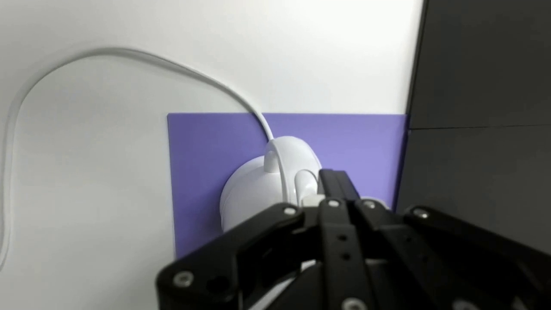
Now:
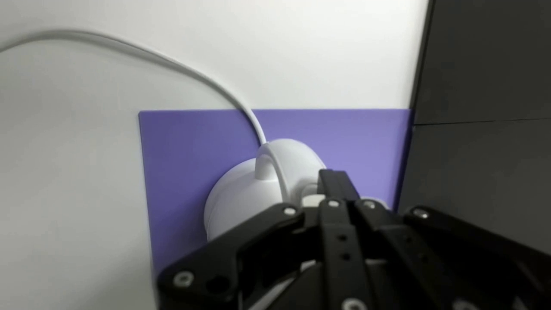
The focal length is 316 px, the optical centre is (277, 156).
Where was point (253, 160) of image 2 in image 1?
[262, 157]
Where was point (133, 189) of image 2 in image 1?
[160, 180]
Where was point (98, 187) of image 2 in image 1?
[132, 177]
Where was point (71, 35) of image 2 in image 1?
[116, 51]
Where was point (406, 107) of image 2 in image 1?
[403, 113]
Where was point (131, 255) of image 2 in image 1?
[157, 238]
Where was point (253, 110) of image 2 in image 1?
[263, 113]
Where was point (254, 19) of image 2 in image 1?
[265, 36]
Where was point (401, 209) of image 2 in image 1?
[400, 208]
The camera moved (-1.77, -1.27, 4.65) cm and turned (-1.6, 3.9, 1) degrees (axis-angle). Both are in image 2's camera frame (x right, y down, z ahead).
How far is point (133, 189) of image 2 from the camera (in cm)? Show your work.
Same point in image 1: (160, 180)
Lens distortion: small
With the camera's turn undone = (160, 180) rotated by (1.6, -3.9, -1) degrees = (135, 174)
Parallax in y = 174 - 189 = -15 px
Pixels from centre = 174 - 156 = 18 px
Depth = (focal length * move down - pixels from centre * move ahead) / parallax = (316 * (-1.27) - 18 * 4.65) / (-15) = (-401.32 - 83.7) / (-15) = -485.02 / (-15) = 32.3 cm
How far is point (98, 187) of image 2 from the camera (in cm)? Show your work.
Same point in image 1: (132, 177)
Lens distortion: small
With the camera's turn undone = (132, 177) rotated by (1.6, -3.9, -1) degrees = (106, 172)
Parallax in y = 172 - 187 = -15 px
Pixels from centre = 172 - 156 = 16 px
Depth = (focal length * move down - pixels from centre * move ahead) / parallax = (316 * (-1.27) - 16 * 4.65) / (-15) = (-401.32 - 74.4) / (-15) = -475.72 / (-15) = 31.7 cm
